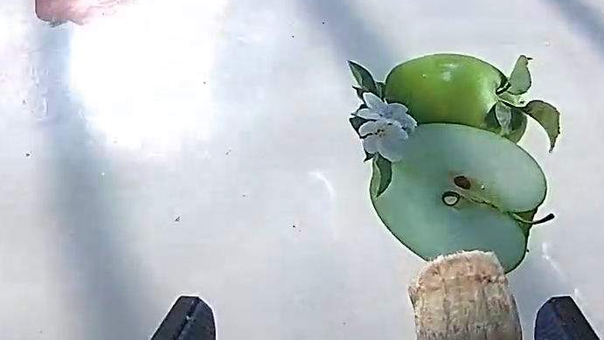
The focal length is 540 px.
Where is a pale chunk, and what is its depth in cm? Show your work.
Location: (466, 323)
Endpoints: (416, 335), (515, 303)
Span in pixels = sqrt((515 - 416)**2 + (335 - 303)**2) = 104 px
True span ~ 2.5 cm
Depth = focal length * true span / span in pixels = 540 * 2.5 / 104 = 13.0 cm
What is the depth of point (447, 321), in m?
0.12
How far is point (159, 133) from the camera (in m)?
0.17
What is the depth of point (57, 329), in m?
0.13
